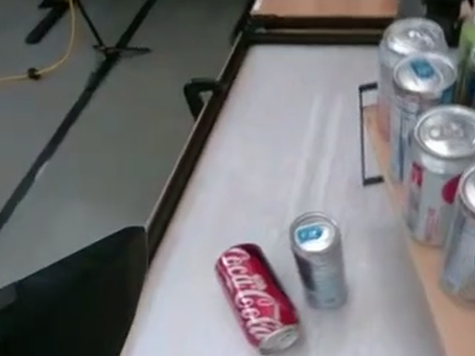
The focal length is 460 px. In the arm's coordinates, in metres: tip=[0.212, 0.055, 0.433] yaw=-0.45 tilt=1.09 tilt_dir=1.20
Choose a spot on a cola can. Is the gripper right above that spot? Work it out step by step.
Cola can: pixel (257, 298)
Spot straight below the gripper: below the picture
Offset right in the picture ≈ -0.080 m
Offset up in the picture ≈ 0.171 m
Picture right, in the arm's axes = (cos(yaw), sin(yaw)) = (cos(-0.45), sin(-0.45)) = (0.900, -0.435)
Picture up, in the arm's axes = (-sin(yaw), cos(yaw)) = (0.435, 0.900)
Move = offset right * picture right + offset up * picture up = -0.080 * (0.900, -0.435) + 0.171 * (0.435, 0.900) = (0.002, 0.189) m
Goal = tip + move = (0.212, 0.055) + (0.002, 0.189) = (0.214, 0.244) m
Length of the move = sqrt(0.002^2 + 0.189^2) = 0.189 m
Lined up (within 0.02 m)? 0.189 >= 0.02, so no
